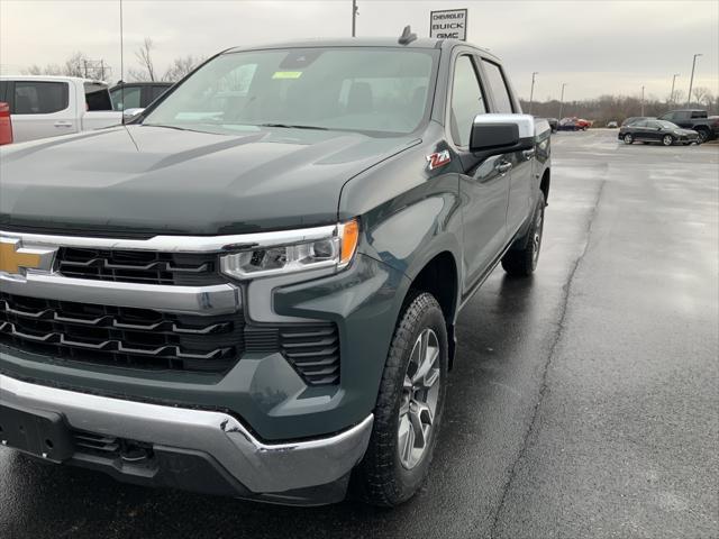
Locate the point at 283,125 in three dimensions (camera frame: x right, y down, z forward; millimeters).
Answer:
(-370, -704, 3037)

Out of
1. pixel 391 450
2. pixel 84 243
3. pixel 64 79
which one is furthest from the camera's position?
pixel 64 79

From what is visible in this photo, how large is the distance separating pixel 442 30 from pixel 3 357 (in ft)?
38.6

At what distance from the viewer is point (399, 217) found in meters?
2.23

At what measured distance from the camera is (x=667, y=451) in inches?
119

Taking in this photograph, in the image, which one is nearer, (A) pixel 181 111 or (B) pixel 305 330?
(B) pixel 305 330

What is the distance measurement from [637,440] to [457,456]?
95 centimetres

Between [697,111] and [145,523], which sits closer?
[145,523]

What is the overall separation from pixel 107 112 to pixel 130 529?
872 cm

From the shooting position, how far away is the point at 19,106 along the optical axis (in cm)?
943

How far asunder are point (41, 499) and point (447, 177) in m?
2.19

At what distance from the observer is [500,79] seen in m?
4.75

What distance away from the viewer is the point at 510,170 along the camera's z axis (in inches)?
158

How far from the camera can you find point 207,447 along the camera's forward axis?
1794 mm

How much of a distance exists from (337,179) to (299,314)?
0.47 m

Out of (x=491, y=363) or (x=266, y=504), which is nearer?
(x=266, y=504)

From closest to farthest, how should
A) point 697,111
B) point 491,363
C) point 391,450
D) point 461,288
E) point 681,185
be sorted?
point 391,450 → point 461,288 → point 491,363 → point 681,185 → point 697,111

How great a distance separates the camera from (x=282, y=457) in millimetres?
1854

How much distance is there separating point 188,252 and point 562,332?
358cm

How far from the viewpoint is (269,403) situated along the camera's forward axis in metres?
1.82

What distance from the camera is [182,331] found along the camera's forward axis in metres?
1.86

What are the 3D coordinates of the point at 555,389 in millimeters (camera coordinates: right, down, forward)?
(1172, 716, 3723)

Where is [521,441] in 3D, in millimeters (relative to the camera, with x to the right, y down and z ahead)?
(809, 859, 3102)
